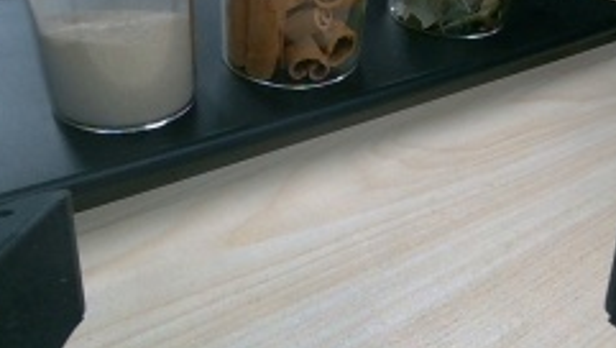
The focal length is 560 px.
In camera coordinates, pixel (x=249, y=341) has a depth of 5.9 inches.
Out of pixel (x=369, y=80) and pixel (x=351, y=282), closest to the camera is pixel (x=351, y=282).
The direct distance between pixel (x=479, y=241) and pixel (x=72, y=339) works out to 5.0 inches.
